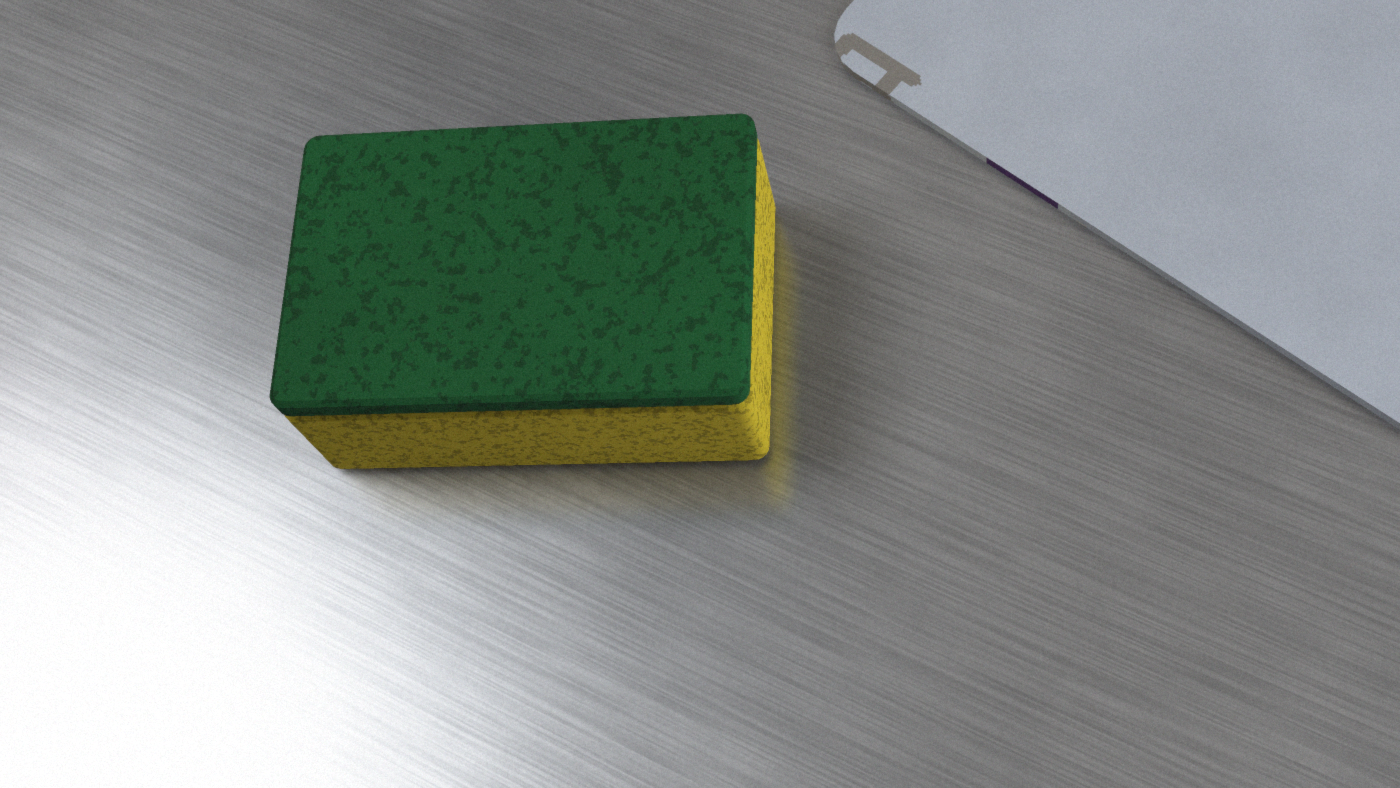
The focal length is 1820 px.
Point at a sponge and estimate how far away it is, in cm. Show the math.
Location: (531, 295)
Edges: (283, 297), (772, 286)
Apparent span = sqrt((772 - 283)^2 + (297 - 286)^2) = 489 px
Physical span: about 9.3 cm
Depth = focal length * physical span / apparent span = 1820 * 9.3 / 489 = 34.6 cm
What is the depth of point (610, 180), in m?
0.344
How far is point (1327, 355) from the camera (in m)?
0.343
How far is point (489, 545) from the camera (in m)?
0.357
